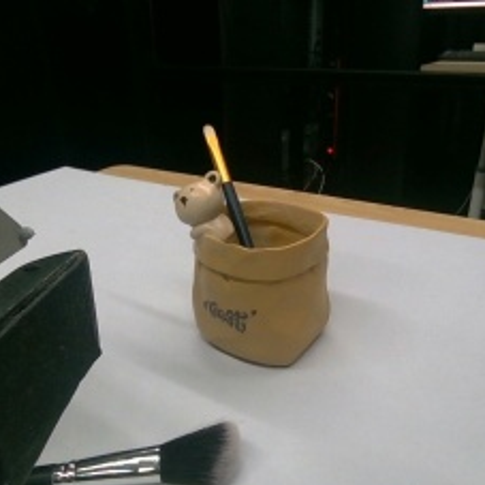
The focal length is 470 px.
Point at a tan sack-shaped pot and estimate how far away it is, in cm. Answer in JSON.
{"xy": [259, 289], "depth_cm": 24.5}
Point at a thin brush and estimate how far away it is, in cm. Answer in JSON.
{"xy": [227, 197], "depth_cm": 27.1}
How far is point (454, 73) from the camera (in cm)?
102.0
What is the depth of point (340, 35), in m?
1.894
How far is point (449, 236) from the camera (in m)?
0.422
